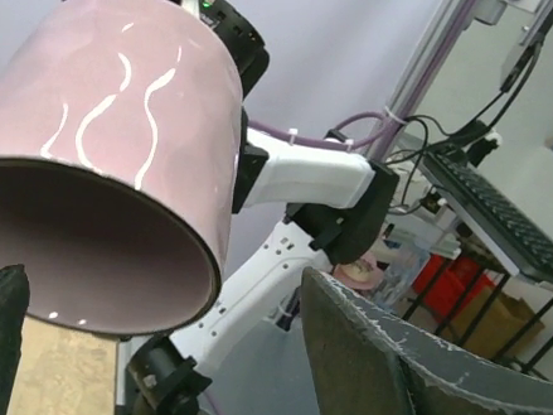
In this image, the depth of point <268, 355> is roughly 0.900m.
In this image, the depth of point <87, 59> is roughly 0.152m.
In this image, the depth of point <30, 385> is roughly 0.650m.
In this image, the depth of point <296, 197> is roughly 0.520m.
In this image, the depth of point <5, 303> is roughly 0.121m.
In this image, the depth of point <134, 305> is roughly 0.178m.
